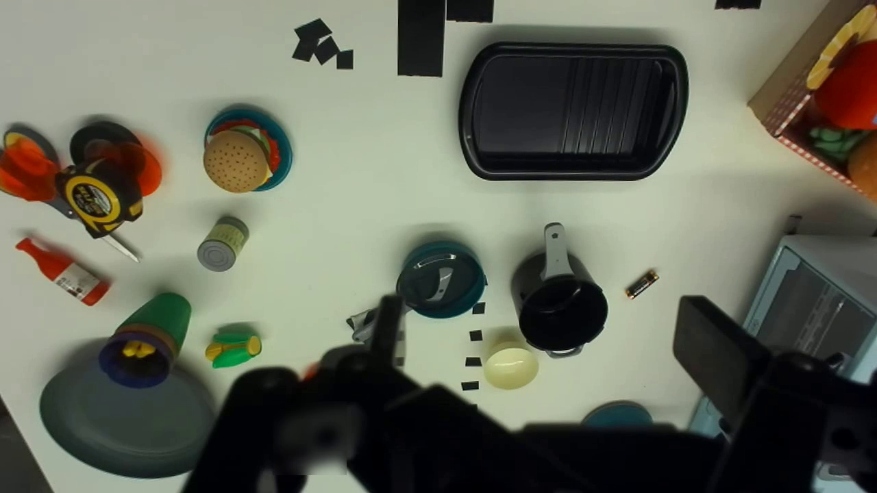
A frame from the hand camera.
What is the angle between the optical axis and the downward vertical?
30 degrees.
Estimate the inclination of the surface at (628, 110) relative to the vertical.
89 degrees.
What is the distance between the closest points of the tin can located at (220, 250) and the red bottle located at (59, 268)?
7 in.
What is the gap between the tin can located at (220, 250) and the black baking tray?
11 in.
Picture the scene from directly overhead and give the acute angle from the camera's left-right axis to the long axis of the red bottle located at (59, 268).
50 degrees.
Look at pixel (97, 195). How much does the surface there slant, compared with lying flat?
8 degrees.
